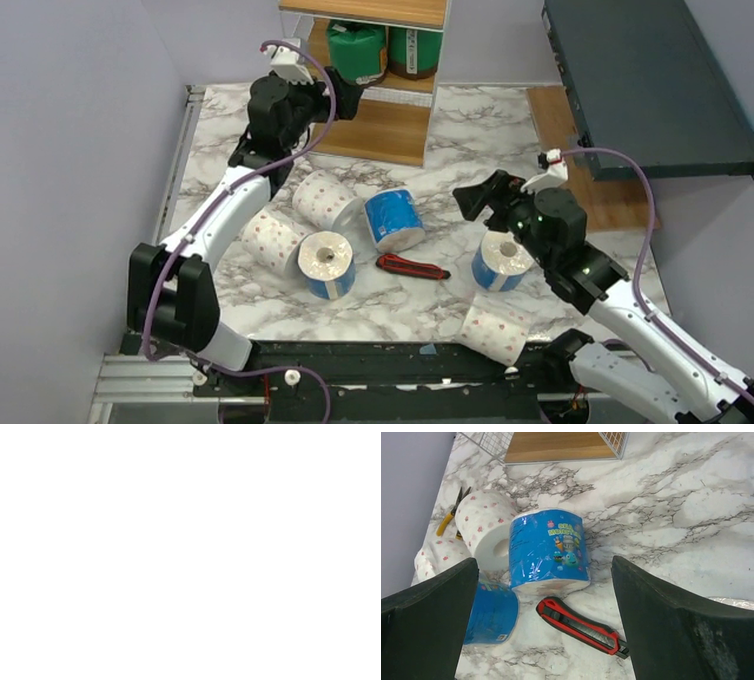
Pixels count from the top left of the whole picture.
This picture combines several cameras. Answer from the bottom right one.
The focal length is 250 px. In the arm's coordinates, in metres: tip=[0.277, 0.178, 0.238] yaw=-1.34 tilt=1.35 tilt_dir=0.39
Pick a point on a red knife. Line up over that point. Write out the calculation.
Red knife: at (580, 626)
Going straight down, the gripper lands at: (652, 603)
Error right in the picture ≈ -0.099 m
Error up in the picture ≈ -0.024 m
Picture right, in the arm's axes = (cos(yaw), sin(yaw)) = (cos(-1.34), sin(-1.34)) = (0.229, -0.973)
Picture up, in the arm's axes = (-sin(yaw), cos(yaw)) = (0.973, 0.229)
Move = error right × picture right + error up × picture up = -0.099 × (0.229, -0.973) + (-0.024) × (0.973, 0.229) = (-0.046, 0.091) m
New position = tip + move = (0.277, 0.178) + (-0.046, 0.091) = (0.231, 0.269) m
Length of the move = √((-0.046)² + 0.091²) = 0.102 m
Lined up before moving (within 0.02 m)? 0.102 ≥ 0.02, so no
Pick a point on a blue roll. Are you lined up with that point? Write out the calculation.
Blue roll: at (547, 548)
Going straight down, the gripper lands at: (652, 603)
Error right in the picture ≈ -0.090 m
Error up in the picture ≈ 0.065 m
Picture right, in the arm's axes = (cos(yaw), sin(yaw)) = (cos(-1.34), sin(-1.34)) = (0.229, -0.973)
Picture up, in the arm's axes = (-sin(yaw), cos(yaw)) = (0.973, 0.229)
Move = error right × picture right + error up × picture up = -0.090 × (0.229, -0.973) + 0.065 × (0.973, 0.229) = (0.043, 0.102) m
New position = tip + move = (0.277, 0.178) + (0.043, 0.102) = (0.320, 0.280) m
Length of the move = √(0.043² + 0.102²) = 0.111 m
Lined up (within 0.02 m)? 0.111 ≥ 0.02, so no
